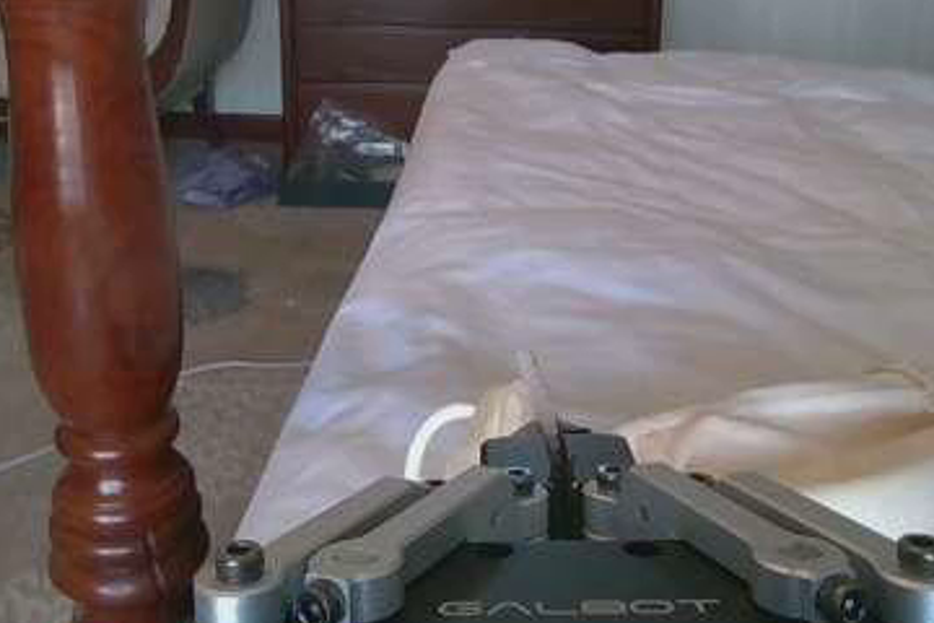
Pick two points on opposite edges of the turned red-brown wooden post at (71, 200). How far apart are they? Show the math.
Real size: about 8.5 cm
Endpoints: (15, 207), (164, 190)
Size in pixels = sqrt((164 - 15)^2 + (207 - 190)^2) = 150 px
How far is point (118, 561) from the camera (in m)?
0.669
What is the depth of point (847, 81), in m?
1.498
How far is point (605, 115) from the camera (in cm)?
121.3
